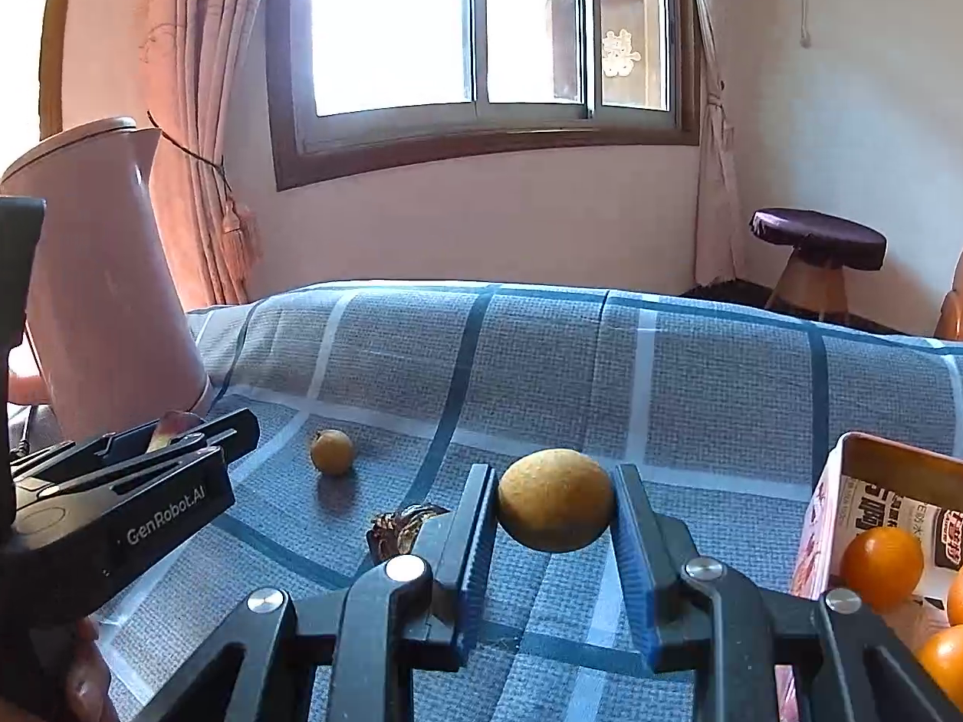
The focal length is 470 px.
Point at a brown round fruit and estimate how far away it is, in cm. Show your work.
Pixel: (553, 498)
Edge pixels: (497, 500), (613, 500)
Span in pixels = 613 - 497 = 116 px
Real span ≈ 2.7 cm
Depth = focal length * real span / span in pixels = 470 * 2.7 / 116 = 10.9 cm
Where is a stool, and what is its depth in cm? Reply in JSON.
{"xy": [826, 242], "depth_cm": 153.8}
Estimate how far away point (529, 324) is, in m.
0.282
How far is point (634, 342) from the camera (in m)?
0.266
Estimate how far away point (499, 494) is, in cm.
11.0
